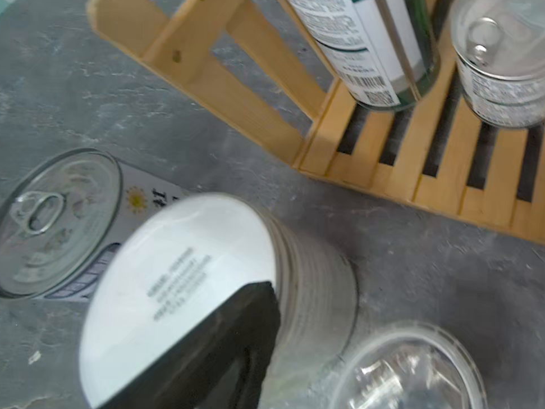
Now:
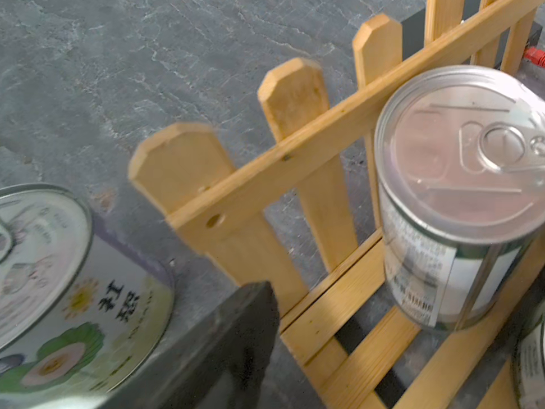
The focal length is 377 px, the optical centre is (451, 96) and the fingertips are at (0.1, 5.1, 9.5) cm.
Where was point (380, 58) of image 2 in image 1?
out of view
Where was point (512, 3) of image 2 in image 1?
out of view
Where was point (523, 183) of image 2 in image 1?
out of view
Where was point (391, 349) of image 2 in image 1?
[378, 136]
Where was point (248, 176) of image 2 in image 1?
[182, 17]
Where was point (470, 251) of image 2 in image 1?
out of view
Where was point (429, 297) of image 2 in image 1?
[371, 67]
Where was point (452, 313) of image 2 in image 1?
[398, 77]
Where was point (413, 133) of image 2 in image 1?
out of view
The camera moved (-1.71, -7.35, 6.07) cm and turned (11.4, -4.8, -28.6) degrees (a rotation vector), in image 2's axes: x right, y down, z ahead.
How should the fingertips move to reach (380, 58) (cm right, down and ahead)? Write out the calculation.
In image 1: out of view, so can't triangulate
Estimated depth ≈ 15.1 cm
Right of the camera = (x - centre x) · depth / focal length = (380 - 451) · 15.1 / 377 = -2.8 cm
Down from the camera = (y - centre y) · depth / focal length = (58 - 96) · 15.1 / 377 = -1.5 cm
From the fingertips = (right, down, depth) - fingertips = (-2.8, -1.5, 15.1) - (0.1, 5.1, 9.5) = (-2.9, -6.6, 5.6) cm
Between the fingers? no
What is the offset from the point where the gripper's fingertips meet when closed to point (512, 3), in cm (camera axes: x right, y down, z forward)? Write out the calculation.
In image 1: out of view, so can't triangulate
Estimated depth ≈ 20.3 cm
Right of the camera ≈ 3.3 cm
Down from the camera ≈ -4.7 cm
From the fingertips = (right, down, depth) - fingertips = (3.3, -4.7, 20.3) - (0.1, 5.1, 9.5) = (3.2, -9.8, 10.8) cm
Between the fingers? no
